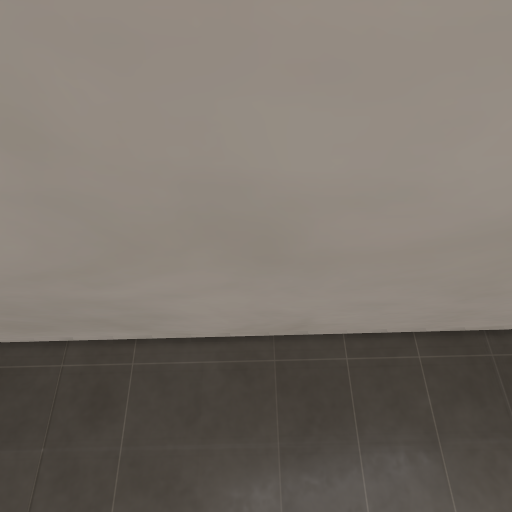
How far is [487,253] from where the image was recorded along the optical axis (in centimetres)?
36.3

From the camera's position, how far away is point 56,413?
42.96 inches

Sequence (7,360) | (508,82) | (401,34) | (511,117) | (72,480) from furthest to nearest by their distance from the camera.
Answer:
(7,360), (72,480), (511,117), (508,82), (401,34)

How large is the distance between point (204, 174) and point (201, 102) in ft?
0.197

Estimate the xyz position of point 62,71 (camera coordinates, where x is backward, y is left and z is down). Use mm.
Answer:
(-132, 93, -89)

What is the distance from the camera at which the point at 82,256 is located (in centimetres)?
34.2

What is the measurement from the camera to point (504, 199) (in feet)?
0.802

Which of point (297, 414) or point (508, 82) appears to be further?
point (297, 414)

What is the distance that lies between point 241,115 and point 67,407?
1.383 metres

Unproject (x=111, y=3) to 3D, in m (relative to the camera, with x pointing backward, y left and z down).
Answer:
(-0.108, 0.057, -0.100)

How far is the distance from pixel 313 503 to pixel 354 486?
0.518ft

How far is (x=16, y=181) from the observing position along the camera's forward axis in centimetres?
20.7

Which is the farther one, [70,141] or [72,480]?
[72,480]

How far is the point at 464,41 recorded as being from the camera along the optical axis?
0.407 ft

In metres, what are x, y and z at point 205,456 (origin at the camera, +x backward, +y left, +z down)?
(-1.026, 0.189, 0.750)

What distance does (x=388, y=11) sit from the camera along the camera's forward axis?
113 millimetres

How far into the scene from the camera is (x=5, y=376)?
45.18 inches

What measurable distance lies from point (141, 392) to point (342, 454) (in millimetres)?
812

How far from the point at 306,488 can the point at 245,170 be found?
120.4cm

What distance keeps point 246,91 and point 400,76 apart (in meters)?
0.078

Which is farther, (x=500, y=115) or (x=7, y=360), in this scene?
(x=7, y=360)

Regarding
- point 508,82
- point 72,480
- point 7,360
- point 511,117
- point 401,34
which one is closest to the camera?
point 401,34

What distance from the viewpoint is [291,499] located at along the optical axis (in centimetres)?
97.2
